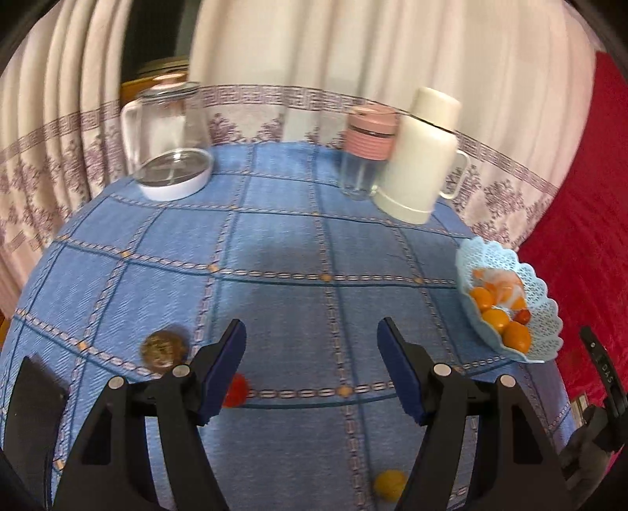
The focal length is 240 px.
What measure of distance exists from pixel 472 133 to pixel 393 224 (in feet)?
1.331

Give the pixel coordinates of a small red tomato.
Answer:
(235, 390)

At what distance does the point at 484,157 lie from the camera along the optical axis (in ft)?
1.605

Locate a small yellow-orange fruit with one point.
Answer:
[389, 484]

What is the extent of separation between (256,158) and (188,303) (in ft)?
1.140

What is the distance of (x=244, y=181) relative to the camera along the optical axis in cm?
41.1

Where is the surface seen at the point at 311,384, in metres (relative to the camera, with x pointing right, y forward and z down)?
(-0.002, 0.178, 0.106)

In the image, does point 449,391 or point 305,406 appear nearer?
point 449,391

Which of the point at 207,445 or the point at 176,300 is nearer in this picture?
the point at 207,445

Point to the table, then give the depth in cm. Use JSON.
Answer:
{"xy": [274, 243], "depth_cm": 29.7}

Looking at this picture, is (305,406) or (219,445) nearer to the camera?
(219,445)

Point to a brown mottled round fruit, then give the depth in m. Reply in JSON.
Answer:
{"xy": [162, 349], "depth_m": 0.153}

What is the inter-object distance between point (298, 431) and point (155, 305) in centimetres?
17.6

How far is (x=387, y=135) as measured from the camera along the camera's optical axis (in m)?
0.348

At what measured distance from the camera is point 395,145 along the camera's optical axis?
36.6cm

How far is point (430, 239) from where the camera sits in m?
0.376

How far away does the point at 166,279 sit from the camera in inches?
8.87

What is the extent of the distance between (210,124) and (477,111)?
2.177 feet

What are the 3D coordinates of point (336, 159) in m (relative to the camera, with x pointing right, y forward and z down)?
(0.049, 0.489, -0.206)

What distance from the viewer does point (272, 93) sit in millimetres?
456

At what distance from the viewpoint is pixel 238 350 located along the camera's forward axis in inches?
3.82
